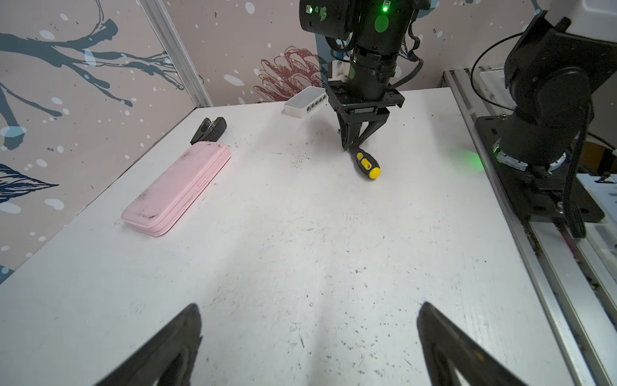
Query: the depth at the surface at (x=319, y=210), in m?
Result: Maybe 0.313m.
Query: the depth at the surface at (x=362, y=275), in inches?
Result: Approximately 9.4in.
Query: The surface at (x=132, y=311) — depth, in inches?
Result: 10.4in from the camera.
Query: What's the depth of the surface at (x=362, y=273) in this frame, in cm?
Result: Roughly 24.0cm.
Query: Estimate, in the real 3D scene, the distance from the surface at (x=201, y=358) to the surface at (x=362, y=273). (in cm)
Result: approx 18.3cm
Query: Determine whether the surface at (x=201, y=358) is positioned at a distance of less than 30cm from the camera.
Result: Yes.
